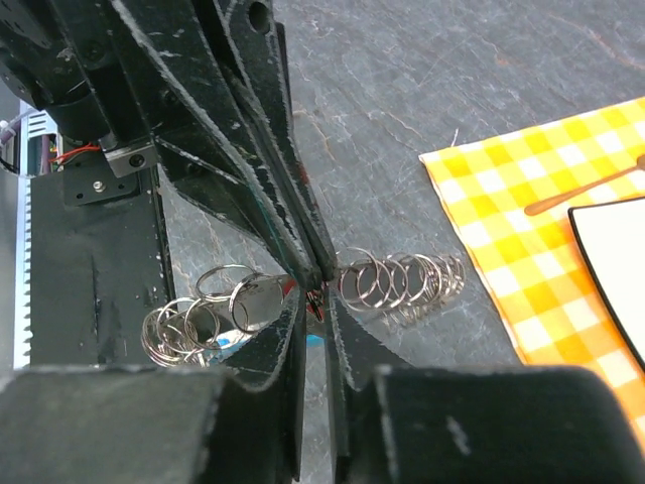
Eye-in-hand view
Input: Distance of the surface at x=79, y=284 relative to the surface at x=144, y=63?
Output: 29.3 centimeters
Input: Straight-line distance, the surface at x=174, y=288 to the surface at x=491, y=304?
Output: 28.6 centimeters
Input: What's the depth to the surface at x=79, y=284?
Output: 35.1 centimeters
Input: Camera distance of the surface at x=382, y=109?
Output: 45.6 centimeters
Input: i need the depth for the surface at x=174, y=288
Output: 35.5 centimeters
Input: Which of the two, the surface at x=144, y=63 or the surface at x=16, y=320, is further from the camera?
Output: the surface at x=16, y=320
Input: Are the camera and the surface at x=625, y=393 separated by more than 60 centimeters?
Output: nope
